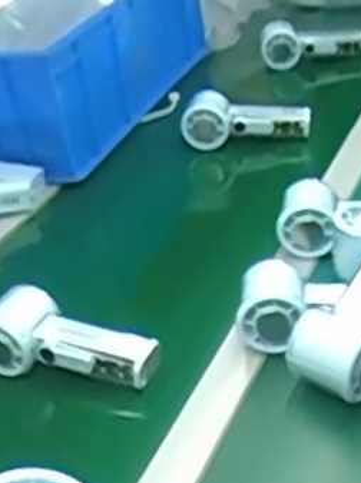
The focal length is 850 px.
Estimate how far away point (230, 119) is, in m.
1.03
